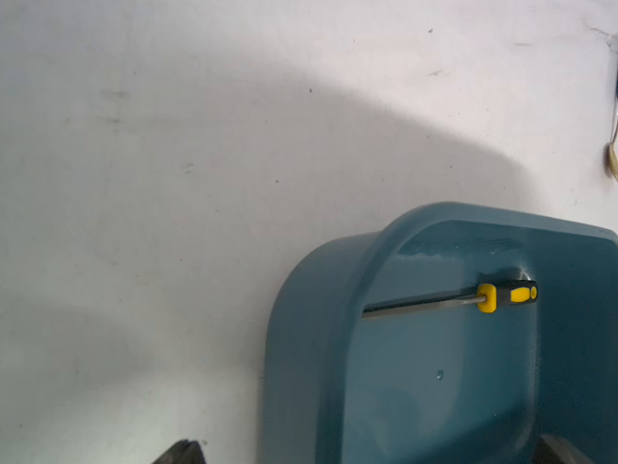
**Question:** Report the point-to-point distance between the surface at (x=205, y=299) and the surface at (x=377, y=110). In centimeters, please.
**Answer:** ~11.7 centimetres

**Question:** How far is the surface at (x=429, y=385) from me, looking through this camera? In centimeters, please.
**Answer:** ~19.3 centimetres

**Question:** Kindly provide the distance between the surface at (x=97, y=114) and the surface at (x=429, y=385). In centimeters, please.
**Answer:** ~19.0 centimetres

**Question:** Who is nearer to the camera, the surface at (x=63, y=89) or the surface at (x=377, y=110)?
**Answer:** the surface at (x=63, y=89)

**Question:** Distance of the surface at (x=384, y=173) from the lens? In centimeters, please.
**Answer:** ~18.1 centimetres

